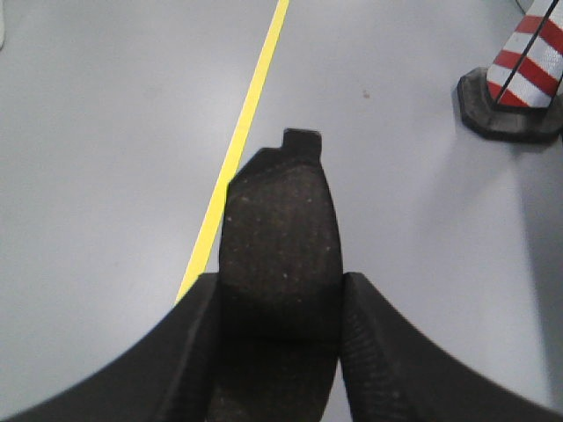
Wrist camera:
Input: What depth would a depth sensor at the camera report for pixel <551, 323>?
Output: Close to 1.20 meters.
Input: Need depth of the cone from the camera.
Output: The camera is 1.50 meters from the cone.
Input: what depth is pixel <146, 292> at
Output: 1.23 meters or so.
